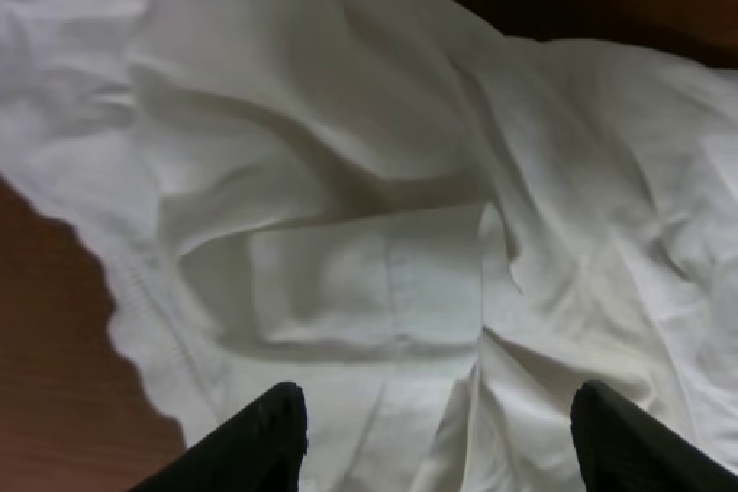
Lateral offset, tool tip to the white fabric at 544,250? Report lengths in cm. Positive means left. -3
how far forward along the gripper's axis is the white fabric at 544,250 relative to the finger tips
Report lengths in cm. 4
